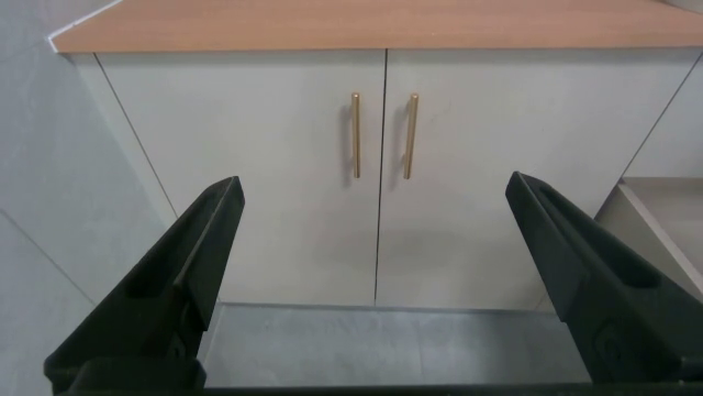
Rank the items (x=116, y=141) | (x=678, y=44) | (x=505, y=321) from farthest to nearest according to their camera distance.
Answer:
(x=505, y=321) → (x=116, y=141) → (x=678, y=44)

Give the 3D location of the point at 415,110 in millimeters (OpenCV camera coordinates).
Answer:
(92, -130, 509)

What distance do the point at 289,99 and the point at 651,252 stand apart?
0.61 m

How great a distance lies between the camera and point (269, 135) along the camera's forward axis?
572 millimetres

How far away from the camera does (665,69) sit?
473 mm

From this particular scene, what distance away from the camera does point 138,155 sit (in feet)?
2.02

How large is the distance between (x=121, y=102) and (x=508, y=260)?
31.08 inches

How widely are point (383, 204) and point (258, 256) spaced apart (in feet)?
1.06

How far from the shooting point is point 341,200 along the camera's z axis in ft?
2.22

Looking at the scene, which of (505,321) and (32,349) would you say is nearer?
(32,349)

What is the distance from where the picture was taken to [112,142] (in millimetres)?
586

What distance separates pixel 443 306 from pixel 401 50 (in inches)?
27.68

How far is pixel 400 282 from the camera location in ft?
2.87

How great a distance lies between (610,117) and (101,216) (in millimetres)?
799

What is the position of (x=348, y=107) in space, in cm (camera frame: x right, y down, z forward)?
(-0.2, -14.0, 52.8)

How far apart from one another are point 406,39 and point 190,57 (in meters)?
0.29

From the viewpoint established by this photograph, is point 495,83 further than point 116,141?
No

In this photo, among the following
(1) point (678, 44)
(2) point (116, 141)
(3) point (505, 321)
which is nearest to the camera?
(1) point (678, 44)

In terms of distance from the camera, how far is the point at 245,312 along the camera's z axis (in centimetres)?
107.5

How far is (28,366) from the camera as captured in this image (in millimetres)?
454

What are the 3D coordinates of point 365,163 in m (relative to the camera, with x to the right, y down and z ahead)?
(0.025, -0.066, 0.608)

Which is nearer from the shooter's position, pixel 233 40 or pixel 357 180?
pixel 233 40

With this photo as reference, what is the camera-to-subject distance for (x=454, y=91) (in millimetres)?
503
